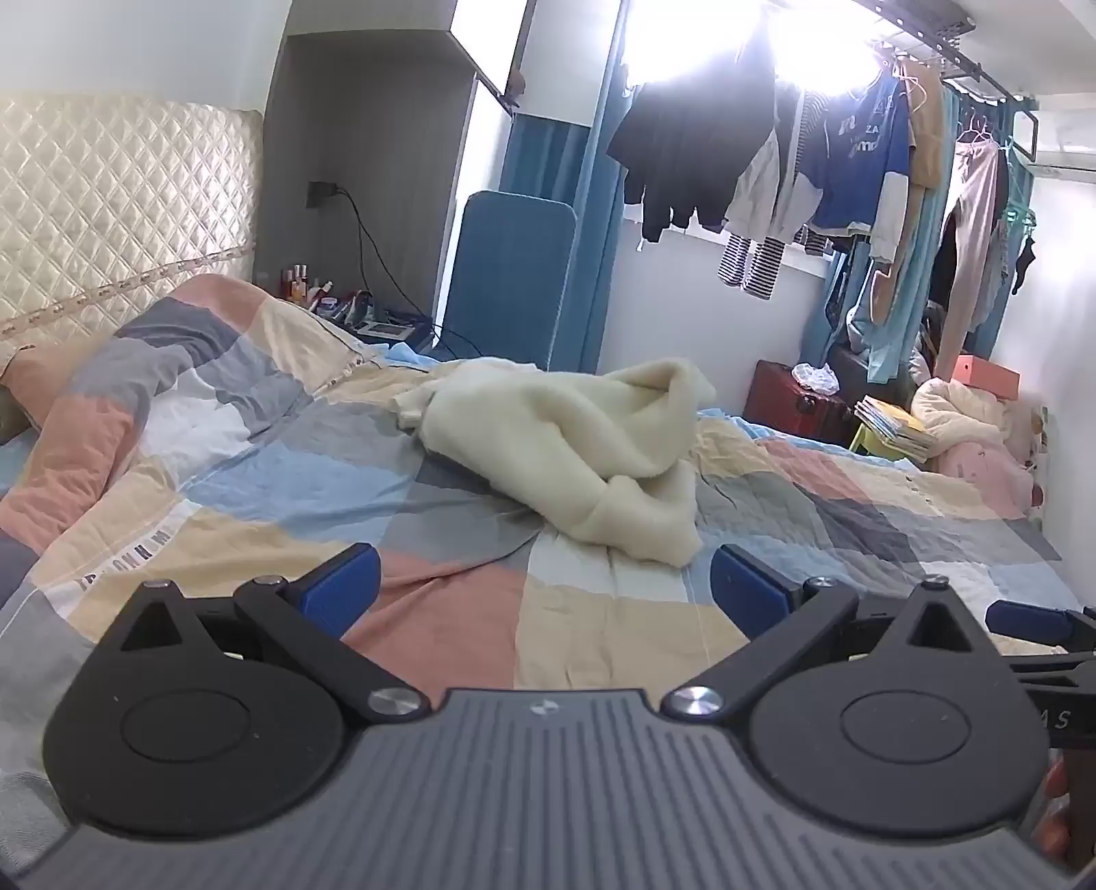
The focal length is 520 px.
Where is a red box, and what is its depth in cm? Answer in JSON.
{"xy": [976, 372], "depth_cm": 158.2}
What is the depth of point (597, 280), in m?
2.331
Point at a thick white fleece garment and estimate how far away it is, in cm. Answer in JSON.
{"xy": [588, 449], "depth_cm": 66.5}
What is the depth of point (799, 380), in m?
2.115
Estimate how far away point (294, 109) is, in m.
1.110
